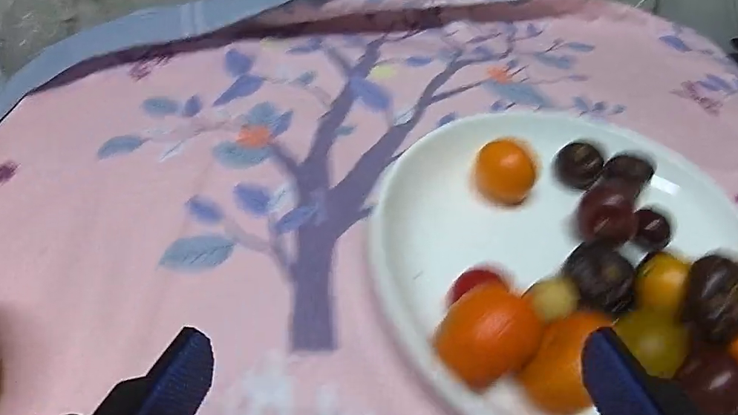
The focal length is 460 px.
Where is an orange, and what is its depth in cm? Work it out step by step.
Position in the image: (491, 332)
Opposite edges: (448, 366), (527, 301)
Size in the image = √((527 - 448)² + (366 - 301)²) = 102 px
Physical size ≈ 3.7 cm
Distance from the camera = focal length × physical size / size in the image = 460 × 3.7 / 102 = 16.7 cm
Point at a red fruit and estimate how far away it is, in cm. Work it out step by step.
Position in the image: (486, 272)
Opposite edges: (450, 290), (501, 274)
Size in the image = √((501 - 450)² + (290 - 274)²) = 53 px
Physical size ≈ 2.4 cm
Distance from the camera = focal length × physical size / size in the image = 460 × 2.4 / 53 = 20.8 cm
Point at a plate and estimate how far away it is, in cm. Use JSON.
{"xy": [433, 229], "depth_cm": 25.0}
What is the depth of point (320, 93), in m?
0.37
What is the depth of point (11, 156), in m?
0.28
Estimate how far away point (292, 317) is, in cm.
21.4
